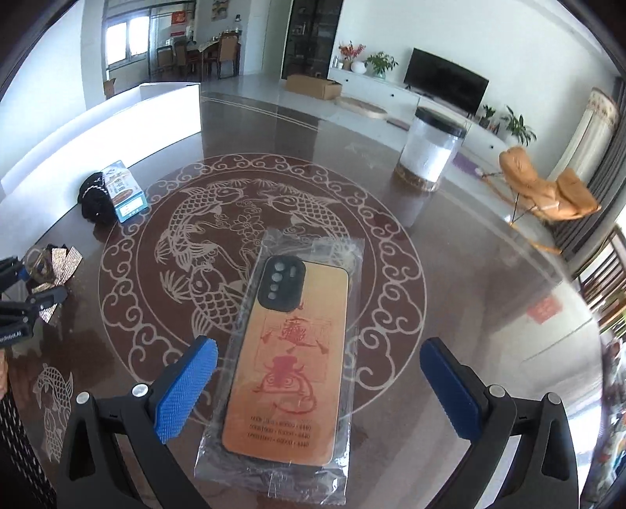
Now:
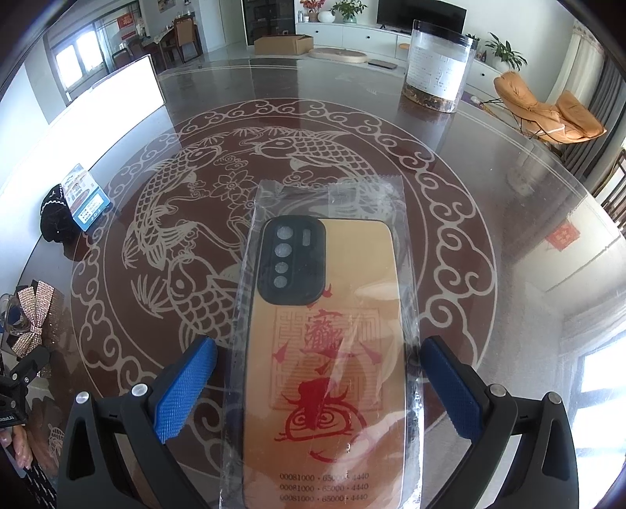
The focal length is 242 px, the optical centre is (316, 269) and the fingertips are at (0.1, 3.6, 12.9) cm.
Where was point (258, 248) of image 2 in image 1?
[260, 273]
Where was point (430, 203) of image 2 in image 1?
[384, 265]
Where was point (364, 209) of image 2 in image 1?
[333, 262]
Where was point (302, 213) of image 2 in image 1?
[292, 255]
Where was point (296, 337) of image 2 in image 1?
[277, 329]
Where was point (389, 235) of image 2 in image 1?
[347, 281]
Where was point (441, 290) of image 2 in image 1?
[374, 324]
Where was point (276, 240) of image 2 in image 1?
[273, 270]
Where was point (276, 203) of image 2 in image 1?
[275, 246]
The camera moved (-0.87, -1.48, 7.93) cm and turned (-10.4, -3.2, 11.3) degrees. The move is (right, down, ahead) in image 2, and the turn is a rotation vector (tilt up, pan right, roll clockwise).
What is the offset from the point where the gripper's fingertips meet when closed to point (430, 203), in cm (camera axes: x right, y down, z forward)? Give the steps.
Same point in image 1: (384, 265)
Lens distortion: too large to triangulate
Depth ~ 17.7 cm
Right of the camera ~ 9.4 cm
Down from the camera ~ -5.4 cm
From the fingertips = (right, down, depth) - fingertips = (9.4, -5.4, 17.7) - (0.1, 3.6, 12.9) = (9.3, -9.0, 4.8) cm
Would closing now pinch that exact spot? no
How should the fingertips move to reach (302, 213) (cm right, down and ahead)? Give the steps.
Same point in image 1: (292, 255)
Lens distortion: small
Corrected for the turn = (292, 255) rotated by (10.4, 3.2, -11.3) degrees = (298, 214)
Parallax in x = 298 - 302 = -4 px, too small to triangulate
Depth ~ 15.6 cm
Right of the camera = (x - centre x) * depth / focal length = (302 - 316) * 15.6 / 242 = -0.9 cm
Down from the camera = (y - centre y) * depth / focal length = (213 - 269) * 15.6 / 242 = -3.6 cm
From the fingertips = (right, down, depth) - fingertips = (-0.9, -3.6, 15.6) - (0.1, 3.6, 12.9) = (-1.0, -7.2, 2.7) cm
Would closing now pinch that exact spot? no
